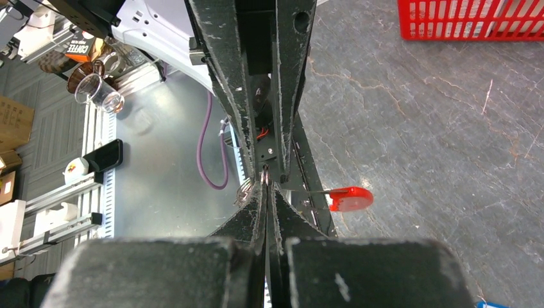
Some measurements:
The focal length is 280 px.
[request] In this picture, how far from the camera is point x=50, y=128 (inches)? Digits only.
[reply] 90.4
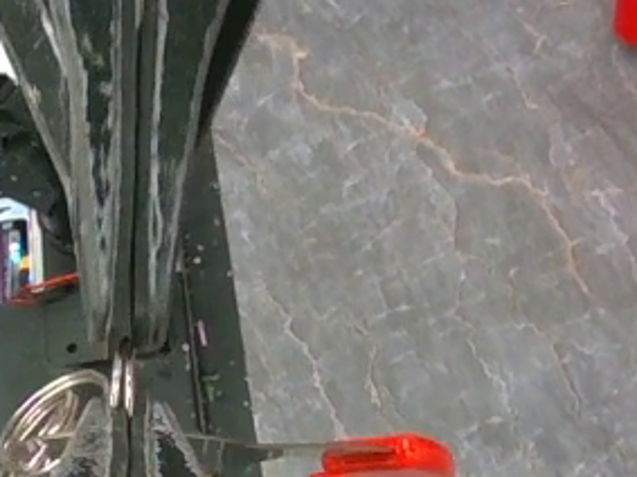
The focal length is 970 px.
[request] In this picture, how far from the camera is point x=399, y=149 (inches)? Digits only.
[reply] 23.4
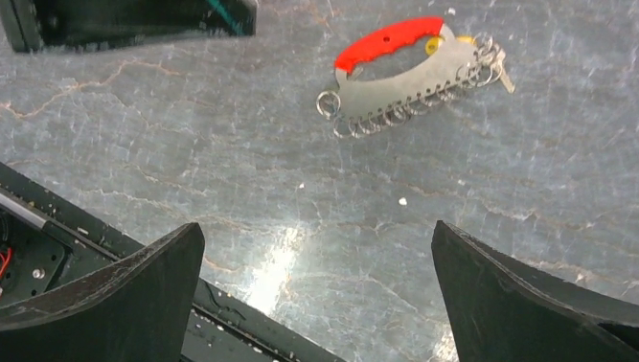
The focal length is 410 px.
[request] In this picture, how far from the camera is point x=454, y=108 (inches)? Digits only.
[reply] 15.5
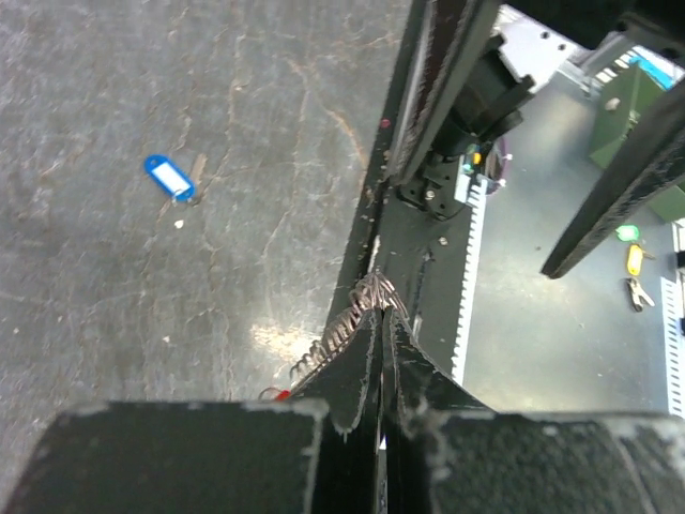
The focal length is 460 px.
[request] In this picture, how far from the camera is point x=474, y=375 (inches)? Digits only.
[reply] 18.8
